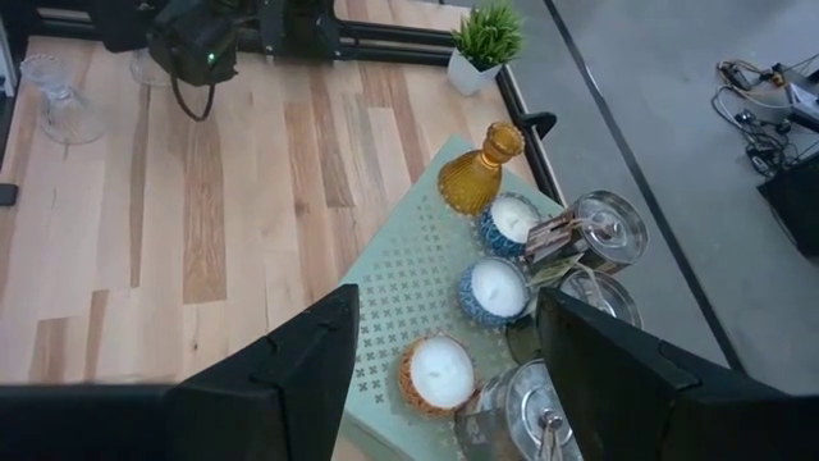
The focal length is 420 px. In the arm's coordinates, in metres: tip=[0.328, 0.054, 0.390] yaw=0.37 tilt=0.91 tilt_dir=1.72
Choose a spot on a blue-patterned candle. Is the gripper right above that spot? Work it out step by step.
Blue-patterned candle: at (493, 293)
Spot straight below the gripper: (316, 427)
Offset right in the image ≈ 0.130 m
Offset up in the image ≈ 0.099 m
Image right, in the arm's axes = (cos(yaw), sin(yaw)) = (cos(0.37), sin(0.37)) = (0.932, 0.362)
Image up, in the arm's axes = (-sin(yaw), cos(yaw)) = (-0.362, 0.932)
Move = offset right × image right + offset up × image up = 0.130 × (0.932, 0.362) + 0.099 × (-0.362, 0.932) = (0.085, 0.139) m
Goal = tip + move = (0.328, 0.054) + (0.085, 0.139) = (0.413, 0.193) m
Length of the move = √(0.085² + 0.139²) = 0.163 m
Lined up (within 0.02 m)? 0.163 ≥ 0.02, so no
